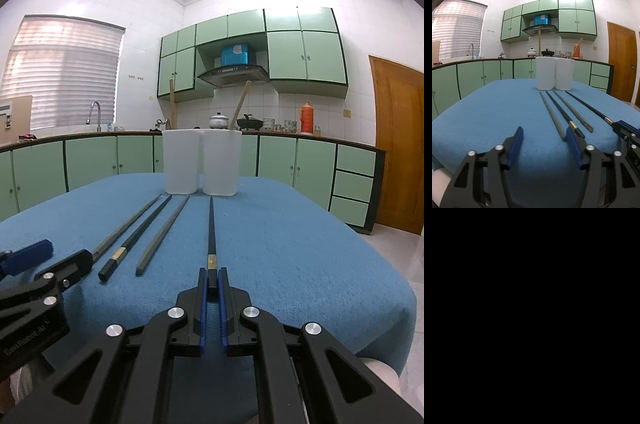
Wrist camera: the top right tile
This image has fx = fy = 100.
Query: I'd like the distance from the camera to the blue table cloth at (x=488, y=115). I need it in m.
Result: 0.181 m
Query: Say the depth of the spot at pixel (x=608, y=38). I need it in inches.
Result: 58.4 in
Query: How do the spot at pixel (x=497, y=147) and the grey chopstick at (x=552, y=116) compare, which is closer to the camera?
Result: The spot at pixel (x=497, y=147)
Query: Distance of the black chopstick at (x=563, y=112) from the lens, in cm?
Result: 18.3 cm
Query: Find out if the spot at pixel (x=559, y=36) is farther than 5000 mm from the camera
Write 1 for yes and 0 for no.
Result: 0
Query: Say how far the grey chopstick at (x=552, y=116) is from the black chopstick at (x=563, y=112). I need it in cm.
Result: 2.9 cm
